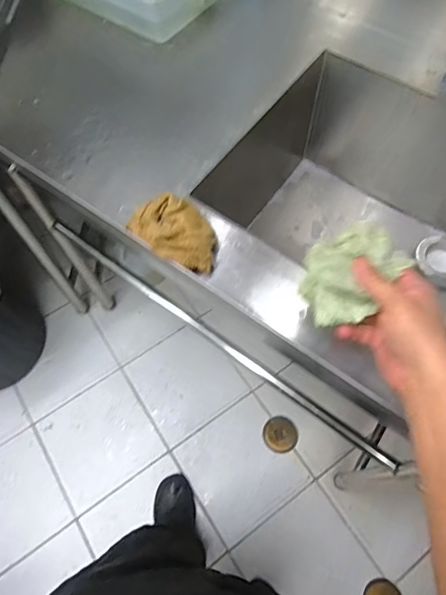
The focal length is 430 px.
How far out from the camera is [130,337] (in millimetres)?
1433

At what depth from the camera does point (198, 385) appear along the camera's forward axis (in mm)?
1384

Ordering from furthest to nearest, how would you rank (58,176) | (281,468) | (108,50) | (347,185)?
(281,468)
(347,185)
(108,50)
(58,176)

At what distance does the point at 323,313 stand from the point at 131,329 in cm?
110.0

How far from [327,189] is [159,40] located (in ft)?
1.565

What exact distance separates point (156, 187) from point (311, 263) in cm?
30.6

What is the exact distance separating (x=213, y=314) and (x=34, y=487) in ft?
2.325

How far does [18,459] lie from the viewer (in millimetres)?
1303

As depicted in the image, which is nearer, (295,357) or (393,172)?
(393,172)

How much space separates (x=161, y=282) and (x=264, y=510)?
0.726 m

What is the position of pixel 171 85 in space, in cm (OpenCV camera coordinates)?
(-9.1, -37.1, 73.5)

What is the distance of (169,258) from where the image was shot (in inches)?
22.48

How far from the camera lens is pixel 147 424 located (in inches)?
53.21

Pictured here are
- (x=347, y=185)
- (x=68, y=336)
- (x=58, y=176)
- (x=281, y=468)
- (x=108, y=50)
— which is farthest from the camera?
(x=68, y=336)

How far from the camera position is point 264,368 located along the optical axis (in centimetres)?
136.7

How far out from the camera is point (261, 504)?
124.8cm

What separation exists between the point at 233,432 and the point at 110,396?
0.395 metres

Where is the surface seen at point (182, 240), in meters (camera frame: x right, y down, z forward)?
(-0.052, -0.075, 0.558)

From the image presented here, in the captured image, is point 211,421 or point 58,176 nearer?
point 58,176

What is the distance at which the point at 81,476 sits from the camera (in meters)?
1.297

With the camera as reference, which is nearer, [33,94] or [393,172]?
[33,94]

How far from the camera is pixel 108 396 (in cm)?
137.7

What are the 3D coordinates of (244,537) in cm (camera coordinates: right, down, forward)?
(5.8, 64.1, 121.7)
